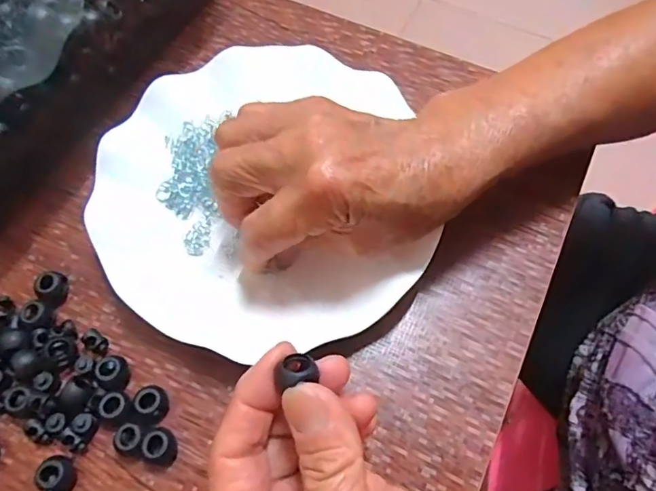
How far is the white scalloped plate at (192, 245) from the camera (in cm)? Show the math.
Endpoints: (86, 227), (442, 227)
Actual span ≈ 19.6 cm
Span in pixels = 442 − 86 = 356 px
Focal length ≈ 510 px
Depth = focal length × actual span / span in pixels = 510 × 19.6 / 356 = 28.1 cm
